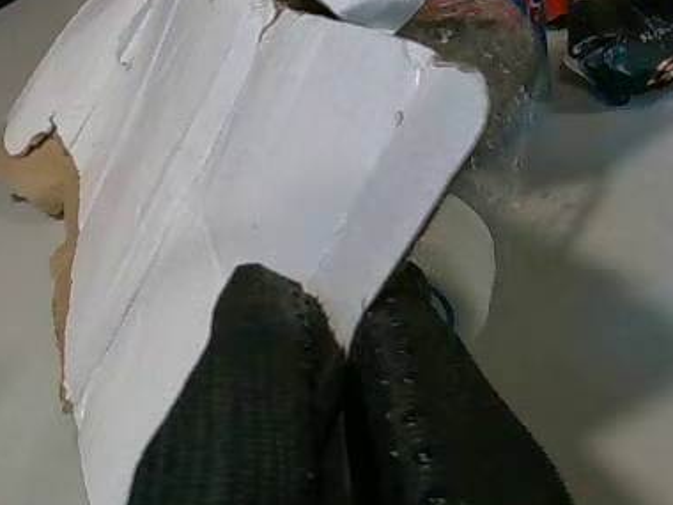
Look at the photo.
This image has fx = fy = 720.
3D distance between the point at (282, 233) and the point at (650, 302): 0.071 metres
the point at (588, 346) to the point at (218, 442) dist: 0.087 metres
range the point at (277, 341) to the point at (50, 77): 0.247 metres
the point at (650, 302) depth from viewpoint: 0.132 metres
the point at (634, 57)-the point at (588, 346) closer to camera: the point at (588, 346)
which nearer the point at (277, 341) or the point at (282, 233): the point at (277, 341)
